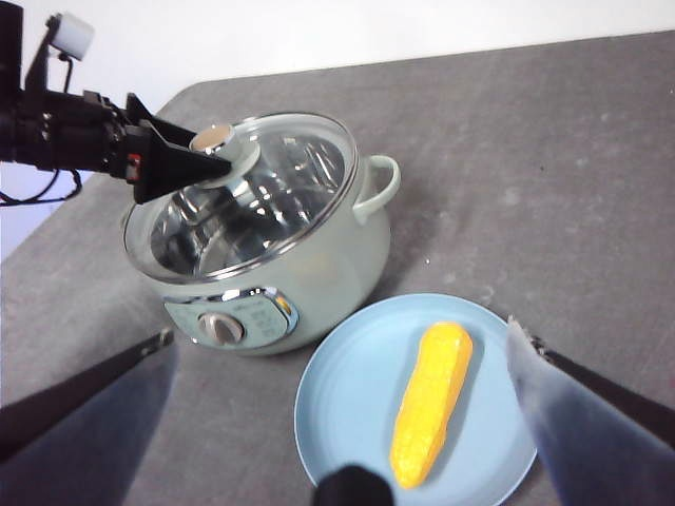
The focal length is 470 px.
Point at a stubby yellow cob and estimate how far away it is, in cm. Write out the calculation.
Pixel: (446, 347)
Endpoints: (404, 397), (450, 411)
Size in pixels = sqrt((450 - 404)^2 + (411 - 397)^2) = 48 px
Real size ≈ 3.6 cm
Distance = focal length * real size / size in pixels = 470 * 3.6 / 48 = 35.2 cm
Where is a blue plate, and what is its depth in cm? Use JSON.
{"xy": [354, 378], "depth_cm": 42.7}
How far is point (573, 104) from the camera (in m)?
0.594
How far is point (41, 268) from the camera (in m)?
0.728
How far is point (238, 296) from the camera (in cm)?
38.5
